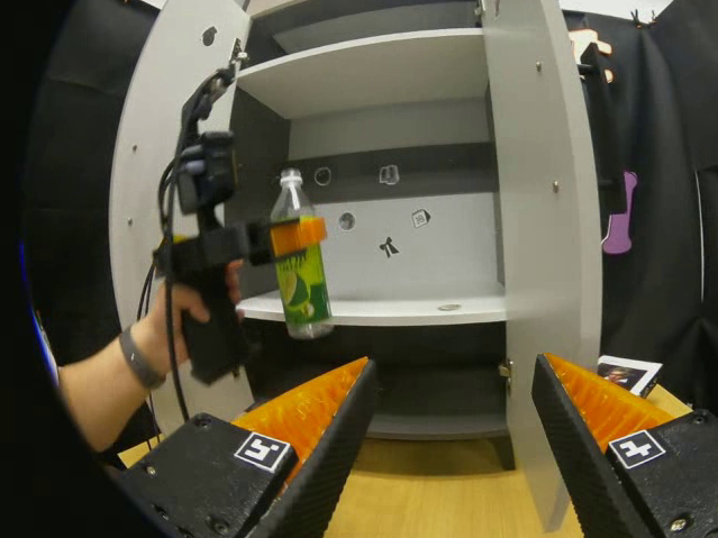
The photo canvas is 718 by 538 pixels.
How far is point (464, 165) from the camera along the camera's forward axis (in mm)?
668

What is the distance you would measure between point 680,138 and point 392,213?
0.934 m

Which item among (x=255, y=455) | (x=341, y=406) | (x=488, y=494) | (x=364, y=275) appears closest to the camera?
(x=255, y=455)

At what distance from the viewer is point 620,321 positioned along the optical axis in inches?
29.90

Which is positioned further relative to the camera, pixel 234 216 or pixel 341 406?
pixel 234 216

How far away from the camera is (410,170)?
2.325ft

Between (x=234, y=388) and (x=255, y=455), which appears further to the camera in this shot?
(x=234, y=388)

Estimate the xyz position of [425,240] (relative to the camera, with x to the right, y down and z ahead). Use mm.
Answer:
(142, -69, 725)

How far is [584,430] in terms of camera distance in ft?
0.248

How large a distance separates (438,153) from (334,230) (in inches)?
12.09

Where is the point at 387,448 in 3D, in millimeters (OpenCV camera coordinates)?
(26, 387, 554)

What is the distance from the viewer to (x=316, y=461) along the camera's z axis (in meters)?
0.083

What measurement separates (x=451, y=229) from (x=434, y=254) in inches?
2.79

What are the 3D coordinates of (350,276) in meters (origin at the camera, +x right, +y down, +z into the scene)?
(-0.022, 0.021, 0.797)

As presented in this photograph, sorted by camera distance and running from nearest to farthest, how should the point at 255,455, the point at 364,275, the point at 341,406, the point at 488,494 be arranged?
1. the point at 255,455
2. the point at 341,406
3. the point at 488,494
4. the point at 364,275

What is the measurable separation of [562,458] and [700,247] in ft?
3.631

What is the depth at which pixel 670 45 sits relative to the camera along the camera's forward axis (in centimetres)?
46.2

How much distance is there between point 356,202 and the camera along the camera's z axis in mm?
758

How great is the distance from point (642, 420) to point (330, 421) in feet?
0.347

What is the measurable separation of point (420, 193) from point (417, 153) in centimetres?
10.3

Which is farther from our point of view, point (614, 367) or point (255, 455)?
point (614, 367)

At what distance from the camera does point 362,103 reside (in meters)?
0.683

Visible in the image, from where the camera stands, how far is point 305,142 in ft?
2.552
